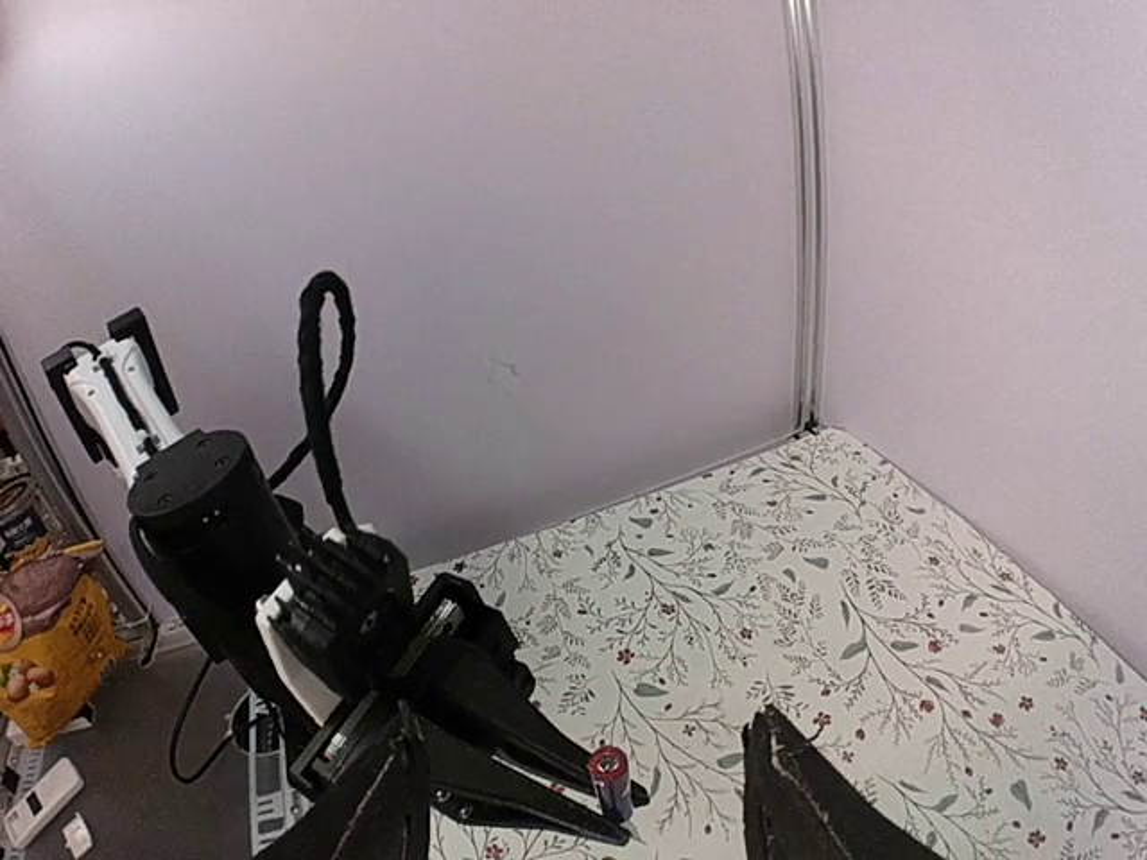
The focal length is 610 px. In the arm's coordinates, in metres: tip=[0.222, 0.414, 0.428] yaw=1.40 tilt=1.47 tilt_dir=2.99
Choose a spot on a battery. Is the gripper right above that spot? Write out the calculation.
Battery: pixel (606, 762)
Where the gripper would land: below the picture
Gap right in the picture: about -0.002 m
Gap up in the picture: about 0.026 m
Picture right, in the arm's axes = (cos(yaw), sin(yaw)) = (cos(1.40), sin(1.40)) = (0.170, 0.985)
Picture up, in the arm's axes = (-sin(yaw), cos(yaw)) = (-0.985, 0.170)
Move = gap right * picture right + gap up * picture up = -0.002 * (0.170, 0.985) + 0.026 * (-0.985, 0.170) = (-0.026, 0.002) m
Goal = tip + move = (0.222, 0.414) + (-0.026, 0.002) = (0.196, 0.416) m
Length of the move = sqrt((-0.026)^2 + 0.002^2) = 0.026 m
Lined up (within 0.02 m)? 0.026 >= 0.02, so no
